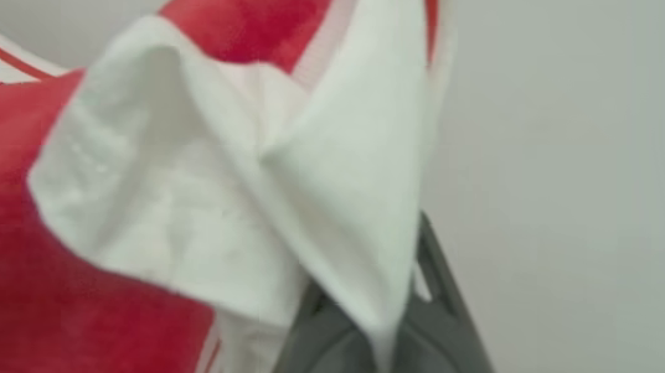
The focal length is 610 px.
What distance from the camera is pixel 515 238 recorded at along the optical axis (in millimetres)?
280

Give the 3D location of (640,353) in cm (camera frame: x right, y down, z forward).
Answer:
(15.1, 8.2, 28.4)

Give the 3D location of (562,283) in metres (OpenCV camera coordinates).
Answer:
(0.111, 0.046, 0.282)

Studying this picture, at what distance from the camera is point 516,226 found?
0.913 feet

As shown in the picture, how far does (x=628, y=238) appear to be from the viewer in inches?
10.55

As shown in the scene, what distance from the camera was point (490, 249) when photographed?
0.934ft

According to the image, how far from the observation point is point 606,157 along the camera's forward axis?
259 mm

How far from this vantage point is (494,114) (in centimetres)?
26.4

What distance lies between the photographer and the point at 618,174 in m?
0.260

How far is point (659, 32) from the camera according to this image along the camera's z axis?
240mm

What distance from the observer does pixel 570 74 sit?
251mm
